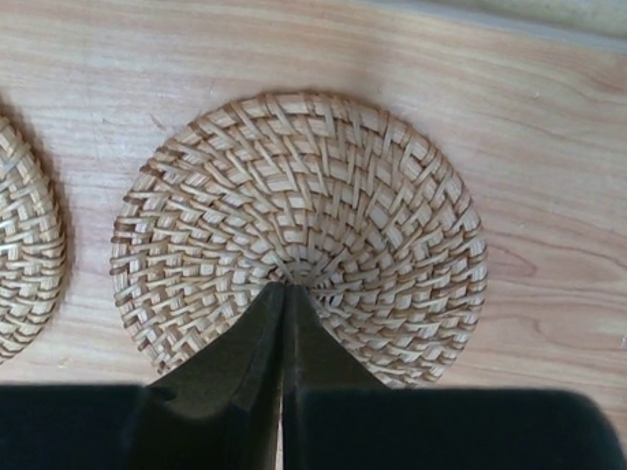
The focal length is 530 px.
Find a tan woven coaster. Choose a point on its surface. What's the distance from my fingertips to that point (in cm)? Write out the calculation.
Where the fingertips would meet: pixel (284, 298), depth ≈ 14.9 cm
Tan woven coaster: pixel (309, 190), depth ≈ 14.1 cm
Forward = object depth - fingertip depth = 14.1 - 14.9 = -0.8 cm
Right of the fingertips ≈ 0.7 cm
Down from the fingertips ≈ -3.0 cm
Distance = √(forward² + right² + down²) = √((-0.8)² + 0.7² + (-3.0)²) = 3.2 cm
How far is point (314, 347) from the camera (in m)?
0.10
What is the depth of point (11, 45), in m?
0.14
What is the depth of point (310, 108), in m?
0.14
